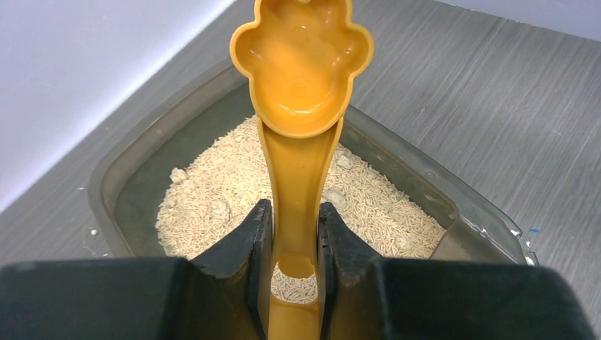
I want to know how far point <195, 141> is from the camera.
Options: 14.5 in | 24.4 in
14.5 in
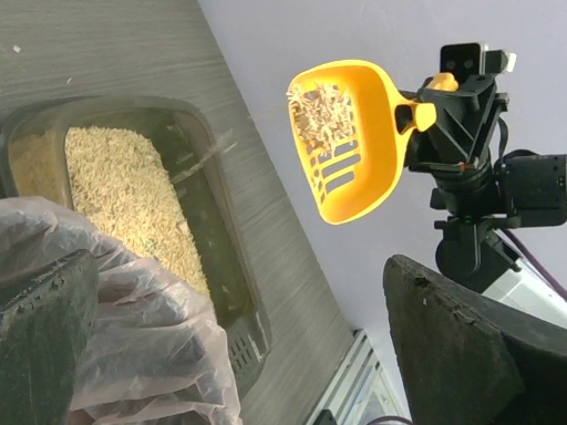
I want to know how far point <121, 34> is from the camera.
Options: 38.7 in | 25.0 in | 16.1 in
25.0 in
